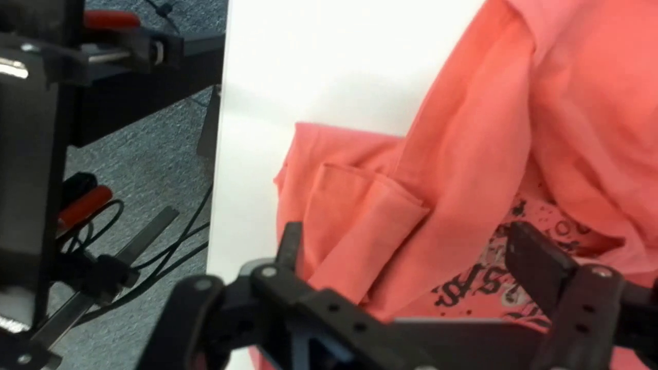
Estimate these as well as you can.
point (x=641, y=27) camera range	23.6 cm
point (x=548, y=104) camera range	25.8 cm
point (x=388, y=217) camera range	25.4 cm
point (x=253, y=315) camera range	11.4 cm
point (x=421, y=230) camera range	25.9 cm
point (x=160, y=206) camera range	130.1 cm
